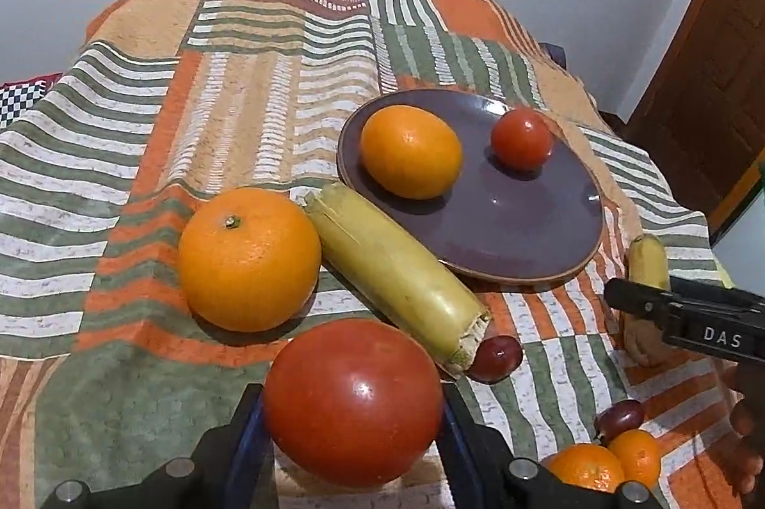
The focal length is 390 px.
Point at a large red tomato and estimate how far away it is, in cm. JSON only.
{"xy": [351, 392], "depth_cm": 9.0}
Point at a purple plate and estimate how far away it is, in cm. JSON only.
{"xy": [511, 227], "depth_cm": 23.5}
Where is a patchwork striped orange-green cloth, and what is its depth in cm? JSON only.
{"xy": [41, 349], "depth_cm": 15.1}
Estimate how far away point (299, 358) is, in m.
0.098
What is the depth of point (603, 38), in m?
1.273
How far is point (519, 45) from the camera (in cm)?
46.4
